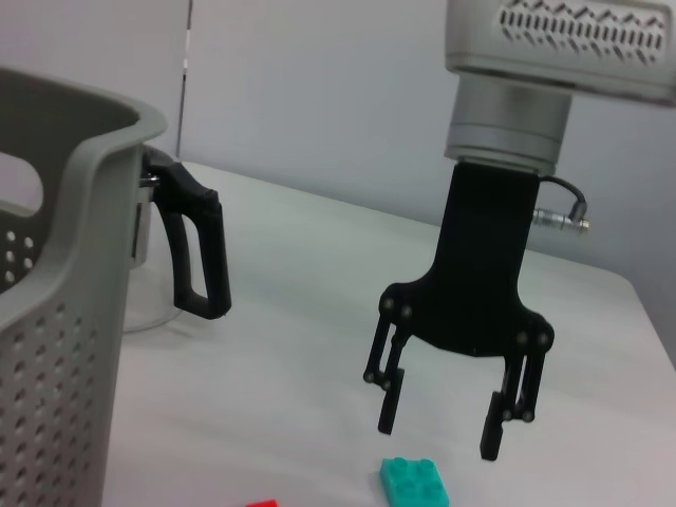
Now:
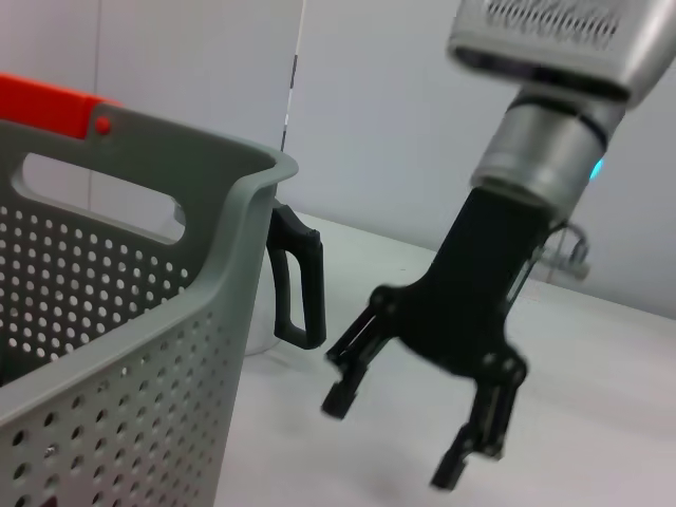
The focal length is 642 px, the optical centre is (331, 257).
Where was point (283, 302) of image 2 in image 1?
[182, 270]
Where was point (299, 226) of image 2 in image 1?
[194, 186]
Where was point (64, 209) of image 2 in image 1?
out of view
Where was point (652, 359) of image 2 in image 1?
[563, 304]
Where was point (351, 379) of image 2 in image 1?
moved
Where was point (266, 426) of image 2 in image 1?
[166, 407]
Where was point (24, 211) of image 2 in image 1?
out of view
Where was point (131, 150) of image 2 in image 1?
out of view
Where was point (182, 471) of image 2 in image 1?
[46, 486]
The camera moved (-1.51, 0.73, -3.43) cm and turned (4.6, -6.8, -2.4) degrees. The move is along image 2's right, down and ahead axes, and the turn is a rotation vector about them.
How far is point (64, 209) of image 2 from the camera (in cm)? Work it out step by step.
Match in image 1: out of view, so can't triangulate
Depth by eye ≈ 36.2 cm
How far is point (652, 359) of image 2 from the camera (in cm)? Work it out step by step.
Match in image 1: (563, 304)
Lens distortion: small
Corrected for the turn = (563, 304) rotated by (-4.6, 6.8, 2.4) degrees = (653, 372)
Parallax in y = 372 - 359 = 13 px
Pixels from centre = 372 - 257 = 115 px
Depth = (focal length · move down - pixels from centre · move ahead) / parallax = (642 · 0.73 - 115 · (-3.43)) / 13 = (468.66 - (-394.45)) / 13 = 863.11 / 13 = 66.4 cm
